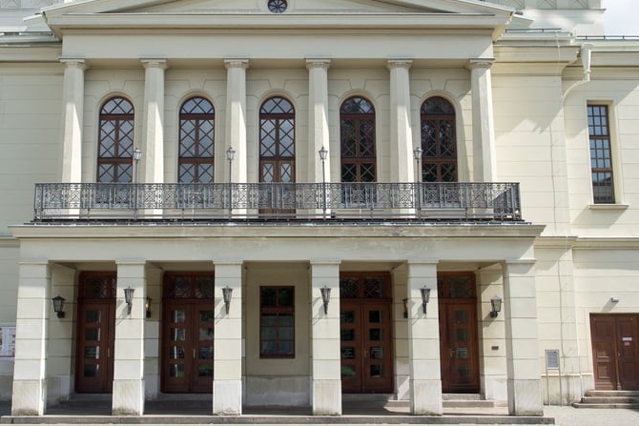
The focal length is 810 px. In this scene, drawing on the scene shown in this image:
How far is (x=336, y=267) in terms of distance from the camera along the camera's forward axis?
19083 mm

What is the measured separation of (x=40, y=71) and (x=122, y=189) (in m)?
5.13

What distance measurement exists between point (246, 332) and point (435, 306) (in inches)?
216

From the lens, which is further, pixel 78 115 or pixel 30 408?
pixel 78 115

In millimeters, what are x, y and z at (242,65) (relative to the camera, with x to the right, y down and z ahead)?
(-2083, -4015, 21715)

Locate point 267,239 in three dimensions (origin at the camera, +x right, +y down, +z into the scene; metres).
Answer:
(-1.23, 0.63, 19.01)

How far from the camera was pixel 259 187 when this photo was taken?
20.5 meters

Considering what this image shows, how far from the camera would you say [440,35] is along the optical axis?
22.1 meters

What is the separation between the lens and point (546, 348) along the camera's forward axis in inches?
884

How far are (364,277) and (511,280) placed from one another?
4.54 metres

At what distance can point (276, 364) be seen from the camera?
21.7 metres

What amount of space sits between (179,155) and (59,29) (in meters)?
4.76

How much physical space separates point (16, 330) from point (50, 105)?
7278mm

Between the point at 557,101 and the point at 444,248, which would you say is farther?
the point at 557,101

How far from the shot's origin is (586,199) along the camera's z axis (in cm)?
2374

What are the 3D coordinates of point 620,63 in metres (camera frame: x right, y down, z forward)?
(8.89, -4.44, 24.30)

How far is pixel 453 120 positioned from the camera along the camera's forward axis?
22.9 meters

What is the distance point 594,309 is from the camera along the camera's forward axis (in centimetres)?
2330

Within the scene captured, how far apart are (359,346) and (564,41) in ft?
34.4

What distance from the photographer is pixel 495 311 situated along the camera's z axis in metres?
22.0
